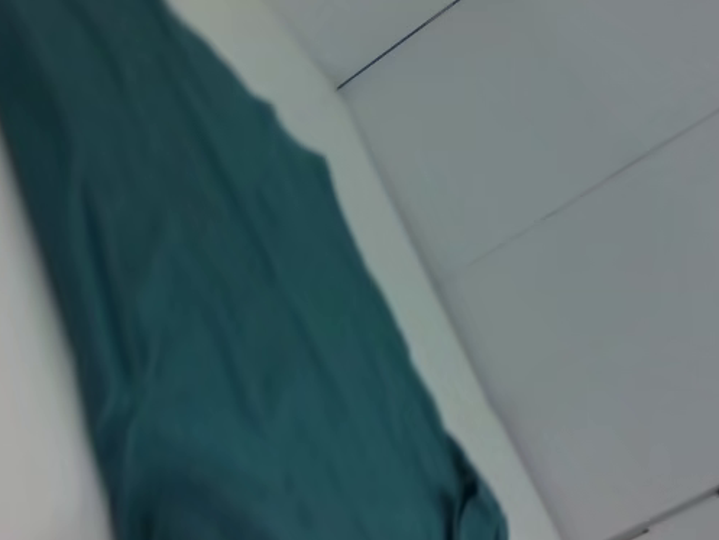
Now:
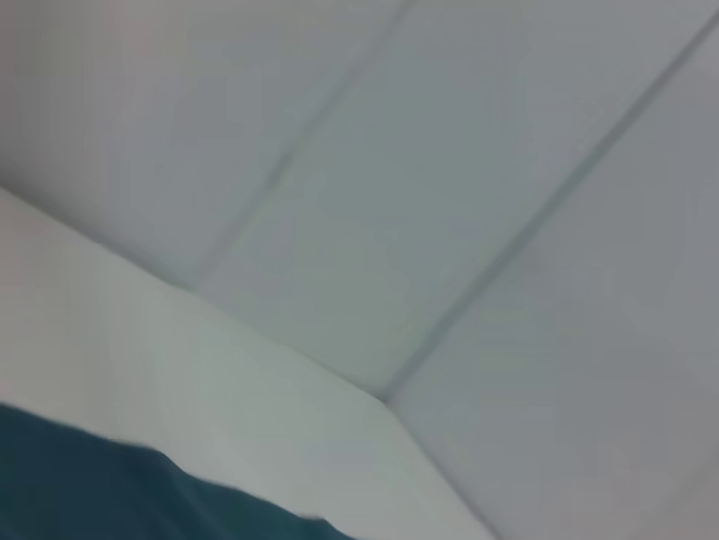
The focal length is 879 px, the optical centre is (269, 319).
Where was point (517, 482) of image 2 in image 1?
[434, 177]
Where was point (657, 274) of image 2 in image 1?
[612, 15]
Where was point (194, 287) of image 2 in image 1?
out of view
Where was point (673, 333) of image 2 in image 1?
[607, 69]
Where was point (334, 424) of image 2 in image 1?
[293, 75]
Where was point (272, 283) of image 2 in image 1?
out of view
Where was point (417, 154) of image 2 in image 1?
out of view
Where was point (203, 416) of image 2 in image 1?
out of view
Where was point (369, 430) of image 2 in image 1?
[321, 98]
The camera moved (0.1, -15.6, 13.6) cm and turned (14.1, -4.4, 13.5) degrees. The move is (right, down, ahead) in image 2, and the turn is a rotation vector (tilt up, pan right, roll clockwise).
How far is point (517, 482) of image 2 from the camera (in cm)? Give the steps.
In image 1: (434, 177)
Lens distortion: small
Corrected for the turn = (434, 177) rotated by (-14.1, 4.4, -13.5) degrees = (489, 350)
Shift in y = 350 - 482 = -132 px
Pixels from centre = 350 - 319 = 31 px
Depth = (focal length * move down - pixels from centre * move ahead) / shift = (879 * (-15.6) - 31 * 13.6) / (-132) = (-13712.4 - 421.6) / (-132) = -14134 / (-132) = 107.1 cm
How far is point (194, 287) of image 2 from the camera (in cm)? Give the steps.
In image 1: out of view, so can't triangulate
Depth ~ 102.5 cm
